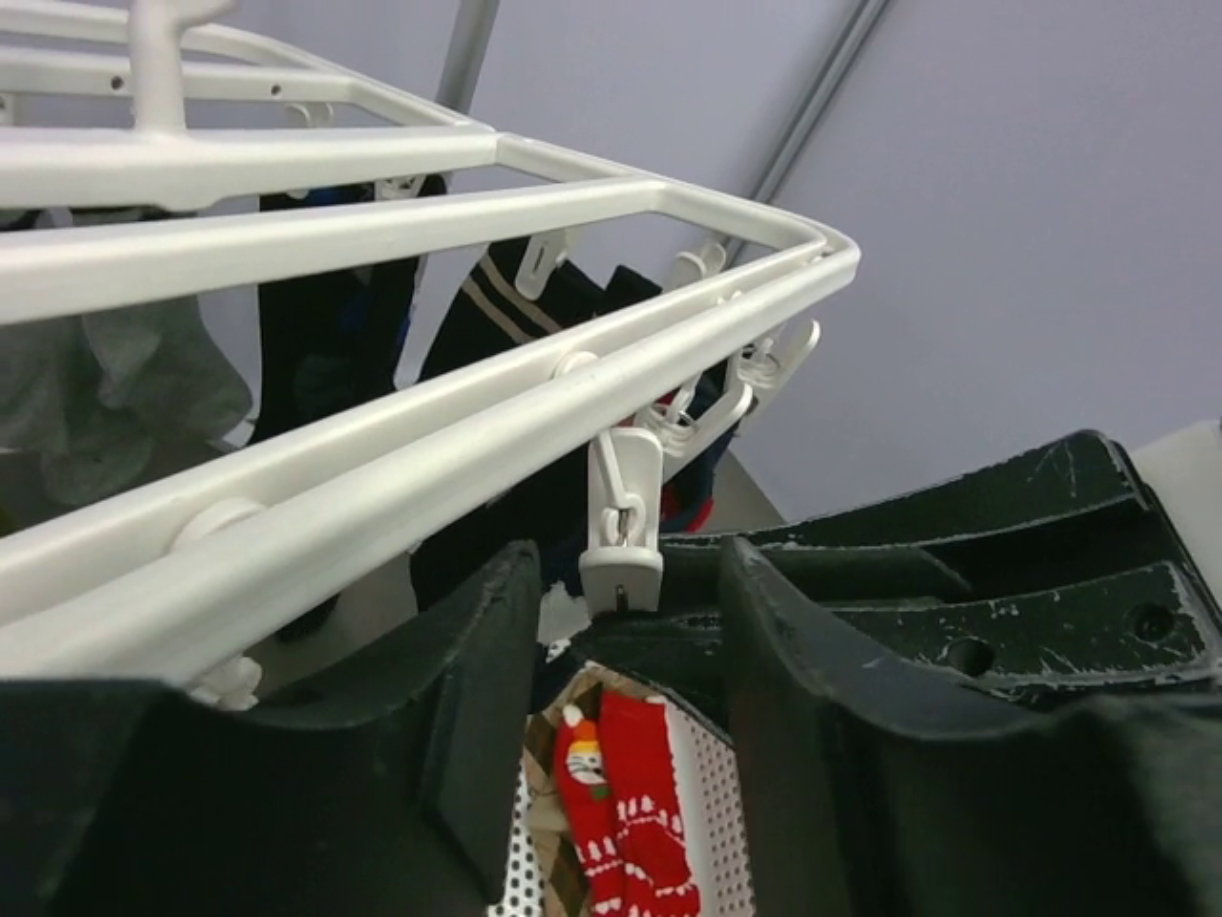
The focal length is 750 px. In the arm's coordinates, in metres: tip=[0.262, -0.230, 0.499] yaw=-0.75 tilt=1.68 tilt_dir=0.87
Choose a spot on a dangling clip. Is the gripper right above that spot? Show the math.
Dangling clip: at (625, 551)
Spot straight below the gripper: (621, 562)
Gap right in the picture ≈ 0.001 m
Gap up in the picture ≈ 0.002 m
Picture right, in the arm's axes = (cos(yaw), sin(yaw)) = (cos(-0.75), sin(-0.75)) = (0.732, -0.682)
Picture up, in the arm's axes = (-sin(yaw), cos(yaw)) = (0.682, 0.732)
Move = gap right × picture right + gap up × picture up = 0.001 × (0.732, -0.682) + 0.002 × (0.682, 0.732) = (0.002, 0.001) m
New position = tip + move = (0.262, -0.230) + (0.002, 0.001) = (0.264, -0.229) m
Distance to move = √(0.002² + 0.001²) = 0.002 m
Lined up (within 0.02 m)? 0.002 < 0.02, so yes
